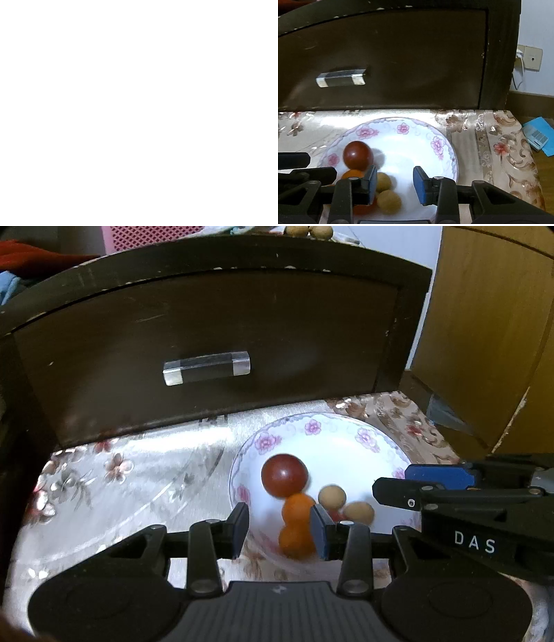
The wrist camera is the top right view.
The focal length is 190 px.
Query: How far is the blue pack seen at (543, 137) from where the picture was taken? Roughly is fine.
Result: approx. 23 in
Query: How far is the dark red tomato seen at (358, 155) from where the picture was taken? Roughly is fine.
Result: approx. 8 in
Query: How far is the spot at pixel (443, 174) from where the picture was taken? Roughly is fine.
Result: approx. 8 in
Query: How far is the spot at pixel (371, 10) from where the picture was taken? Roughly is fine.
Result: approx. 8 in
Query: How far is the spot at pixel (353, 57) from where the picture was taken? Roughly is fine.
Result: approx. 10 in
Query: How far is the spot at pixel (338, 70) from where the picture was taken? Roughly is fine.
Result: approx. 11 in
